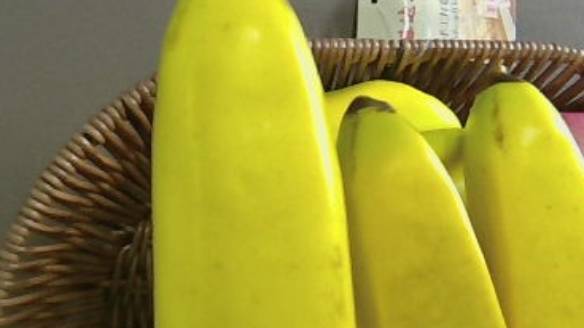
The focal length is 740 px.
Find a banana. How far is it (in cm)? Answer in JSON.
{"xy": [253, 306], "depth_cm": 12.9}
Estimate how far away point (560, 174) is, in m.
0.215
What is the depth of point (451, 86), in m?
0.283
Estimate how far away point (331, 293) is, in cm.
13.2
